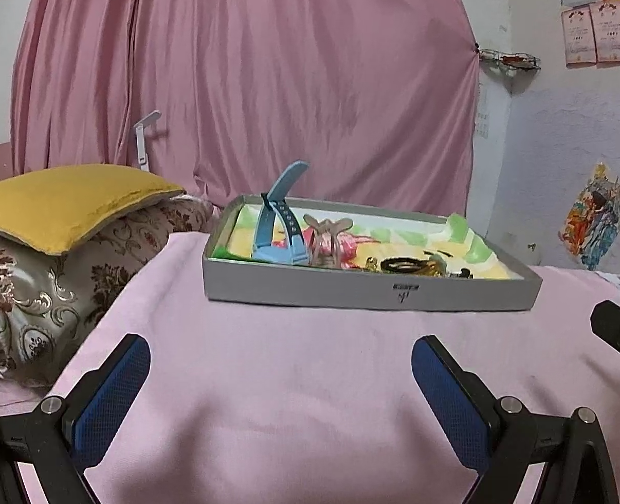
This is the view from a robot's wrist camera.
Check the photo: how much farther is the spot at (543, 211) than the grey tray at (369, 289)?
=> 84.0 cm
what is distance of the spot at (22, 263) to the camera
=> 35.9 cm
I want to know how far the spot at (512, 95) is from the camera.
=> 122.7 cm
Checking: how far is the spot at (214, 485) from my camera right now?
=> 10.9 cm
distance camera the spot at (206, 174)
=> 134.9 cm
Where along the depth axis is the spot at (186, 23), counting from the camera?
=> 105.8 cm
